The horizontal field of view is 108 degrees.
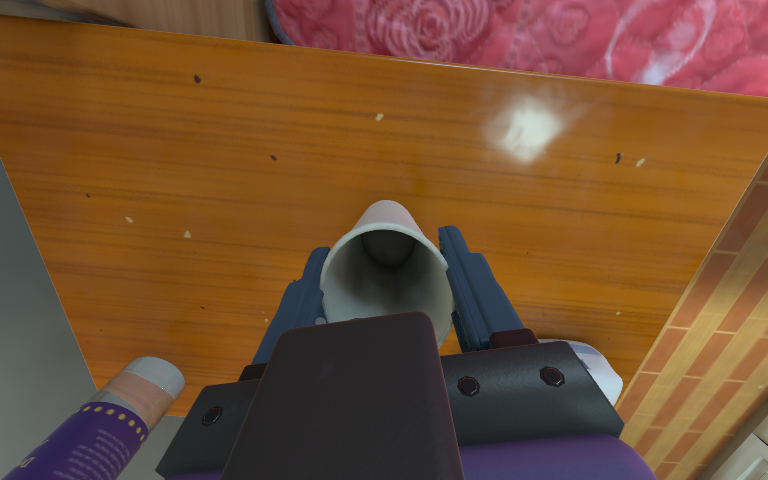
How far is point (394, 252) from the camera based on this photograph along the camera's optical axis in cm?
20.6

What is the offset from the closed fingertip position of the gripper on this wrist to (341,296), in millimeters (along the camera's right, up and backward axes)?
(-24, -20, 10)

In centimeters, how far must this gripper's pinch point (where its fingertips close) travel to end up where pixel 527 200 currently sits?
14.4

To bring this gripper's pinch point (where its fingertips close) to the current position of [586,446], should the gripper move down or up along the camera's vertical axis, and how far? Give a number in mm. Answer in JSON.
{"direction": "down", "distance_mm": 26}

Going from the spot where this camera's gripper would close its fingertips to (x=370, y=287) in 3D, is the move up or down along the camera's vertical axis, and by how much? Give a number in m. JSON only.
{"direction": "down", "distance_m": 0.021}

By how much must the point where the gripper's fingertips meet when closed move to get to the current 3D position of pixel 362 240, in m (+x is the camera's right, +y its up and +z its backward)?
(-0.017, 0.010, -0.045)

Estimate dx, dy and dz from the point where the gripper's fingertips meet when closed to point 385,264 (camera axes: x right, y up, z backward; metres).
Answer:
(-0.001, -0.008, -0.052)

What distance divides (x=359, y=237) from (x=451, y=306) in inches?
3.63

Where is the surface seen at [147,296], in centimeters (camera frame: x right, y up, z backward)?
(-23.2, -5.5, -27.6)

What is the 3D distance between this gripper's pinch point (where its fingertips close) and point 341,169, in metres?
0.101

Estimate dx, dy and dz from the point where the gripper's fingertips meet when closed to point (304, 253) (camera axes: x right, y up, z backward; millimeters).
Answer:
(-74, -2, -97)

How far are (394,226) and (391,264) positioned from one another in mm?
101

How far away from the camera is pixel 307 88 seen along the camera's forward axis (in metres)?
0.203

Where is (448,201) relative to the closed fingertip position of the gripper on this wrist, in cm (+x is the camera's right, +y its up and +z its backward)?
(5.2, 4.2, -7.6)

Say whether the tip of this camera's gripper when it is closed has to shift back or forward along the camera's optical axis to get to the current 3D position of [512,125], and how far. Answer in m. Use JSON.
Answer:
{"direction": "forward", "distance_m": 0.052}

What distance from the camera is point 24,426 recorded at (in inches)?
14.65

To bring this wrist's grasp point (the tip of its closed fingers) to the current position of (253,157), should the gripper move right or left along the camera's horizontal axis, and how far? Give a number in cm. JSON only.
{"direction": "left", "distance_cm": 10.5}

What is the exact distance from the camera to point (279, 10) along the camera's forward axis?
1.390 ft

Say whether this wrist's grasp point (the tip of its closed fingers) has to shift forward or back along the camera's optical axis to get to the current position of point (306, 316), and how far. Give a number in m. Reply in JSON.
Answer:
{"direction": "back", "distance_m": 0.050}

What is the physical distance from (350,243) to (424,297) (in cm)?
5.4
